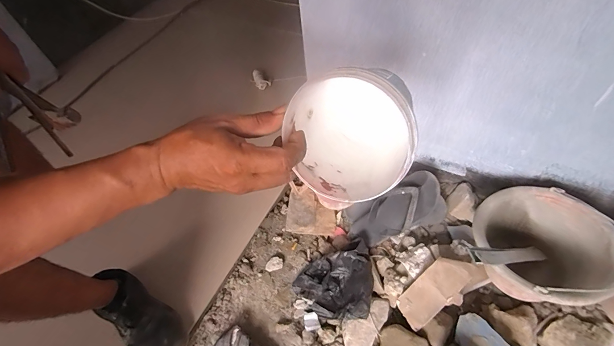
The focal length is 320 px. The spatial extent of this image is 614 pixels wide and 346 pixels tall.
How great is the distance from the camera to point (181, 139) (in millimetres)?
283

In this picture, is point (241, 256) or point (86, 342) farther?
point (86, 342)

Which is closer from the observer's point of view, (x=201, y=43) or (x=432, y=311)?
(x=432, y=311)

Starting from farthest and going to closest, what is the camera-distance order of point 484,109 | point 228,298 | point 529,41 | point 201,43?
point 201,43
point 228,298
point 484,109
point 529,41

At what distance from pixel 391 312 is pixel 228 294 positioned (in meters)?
0.391

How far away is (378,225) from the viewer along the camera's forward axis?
83.1cm

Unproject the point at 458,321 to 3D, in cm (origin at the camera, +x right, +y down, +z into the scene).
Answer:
(32.6, 31.9, 69.4)

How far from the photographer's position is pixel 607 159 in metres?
0.634

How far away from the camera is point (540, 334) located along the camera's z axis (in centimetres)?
67.3

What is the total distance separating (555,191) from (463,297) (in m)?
0.306

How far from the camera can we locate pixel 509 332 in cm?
67.1

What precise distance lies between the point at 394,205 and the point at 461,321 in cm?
28.8

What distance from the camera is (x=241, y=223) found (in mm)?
871

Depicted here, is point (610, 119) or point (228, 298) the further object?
point (228, 298)

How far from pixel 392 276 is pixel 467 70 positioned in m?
0.474

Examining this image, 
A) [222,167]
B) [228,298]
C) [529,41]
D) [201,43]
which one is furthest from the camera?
[201,43]

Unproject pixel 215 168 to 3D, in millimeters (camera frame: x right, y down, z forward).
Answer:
(-79, -4, 276)

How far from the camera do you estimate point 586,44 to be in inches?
20.11

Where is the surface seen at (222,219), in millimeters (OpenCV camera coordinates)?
(-227, 126, 869)

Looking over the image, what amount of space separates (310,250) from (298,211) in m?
0.115

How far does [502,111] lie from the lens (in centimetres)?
67.0

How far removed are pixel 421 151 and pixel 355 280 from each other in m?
0.381

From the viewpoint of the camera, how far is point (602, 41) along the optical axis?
19.60 inches
